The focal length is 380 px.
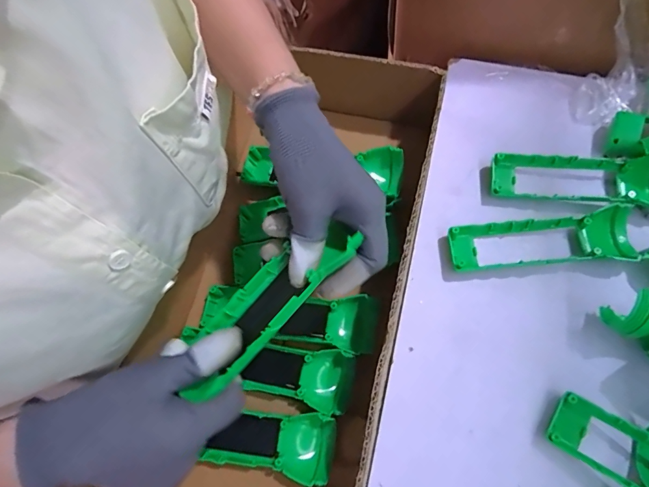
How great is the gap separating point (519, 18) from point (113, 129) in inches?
15.39

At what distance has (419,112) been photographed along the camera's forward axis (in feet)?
1.413

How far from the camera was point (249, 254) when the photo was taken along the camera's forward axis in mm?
396

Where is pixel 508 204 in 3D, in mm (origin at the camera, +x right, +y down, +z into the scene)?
(178, -38, 354)

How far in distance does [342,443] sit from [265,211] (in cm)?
23.4

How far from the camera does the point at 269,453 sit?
1.077 feet

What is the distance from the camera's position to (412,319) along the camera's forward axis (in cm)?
33.2

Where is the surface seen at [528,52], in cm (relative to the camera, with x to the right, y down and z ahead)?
(22.2, -20.7, 39.5)

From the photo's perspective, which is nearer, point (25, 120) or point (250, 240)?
point (25, 120)

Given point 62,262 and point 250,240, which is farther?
point 250,240

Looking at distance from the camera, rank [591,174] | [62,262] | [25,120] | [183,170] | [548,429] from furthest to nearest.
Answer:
[591,174], [548,429], [183,170], [62,262], [25,120]

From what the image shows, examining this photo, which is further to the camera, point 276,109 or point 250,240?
point 250,240

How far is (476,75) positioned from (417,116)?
79 mm

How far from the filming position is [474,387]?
30.6 cm

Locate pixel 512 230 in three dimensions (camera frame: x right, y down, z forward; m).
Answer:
(0.173, -0.012, 0.336)

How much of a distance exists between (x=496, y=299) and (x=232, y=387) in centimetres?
22.8

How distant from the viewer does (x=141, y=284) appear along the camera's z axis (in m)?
0.244

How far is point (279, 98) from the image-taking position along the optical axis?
254 mm

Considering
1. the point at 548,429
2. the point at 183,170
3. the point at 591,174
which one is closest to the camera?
the point at 183,170

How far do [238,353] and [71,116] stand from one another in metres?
0.167

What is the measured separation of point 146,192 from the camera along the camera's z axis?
22.2 cm

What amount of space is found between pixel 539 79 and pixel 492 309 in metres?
0.265

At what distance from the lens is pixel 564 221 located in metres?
0.326
